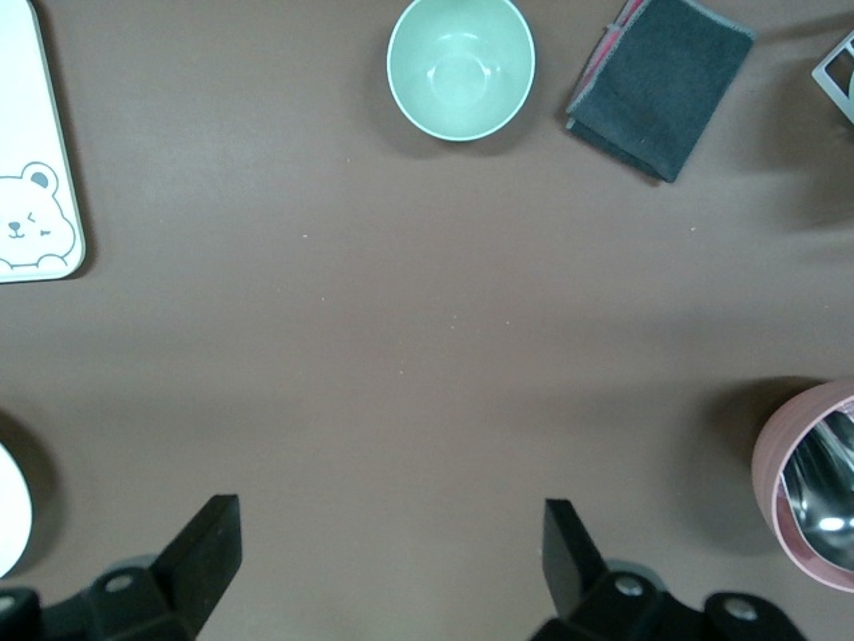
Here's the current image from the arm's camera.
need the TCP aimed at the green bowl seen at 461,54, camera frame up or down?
To aim directly at the green bowl seen at 461,54, the end effector must shift, in its own camera frame, up.

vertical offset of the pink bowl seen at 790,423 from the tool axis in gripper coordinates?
The up/down offset of the pink bowl seen at 790,423 from the tool axis, in the gripper's own frame, is 6.3 centimetres down.

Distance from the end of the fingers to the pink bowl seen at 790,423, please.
Right now, the pink bowl seen at 790,423 is 44.0 centimetres from the gripper tips.

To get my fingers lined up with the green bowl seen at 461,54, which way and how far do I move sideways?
The lateral move that lines the hand up with the green bowl seen at 461,54 is 4.1 centimetres to the right.

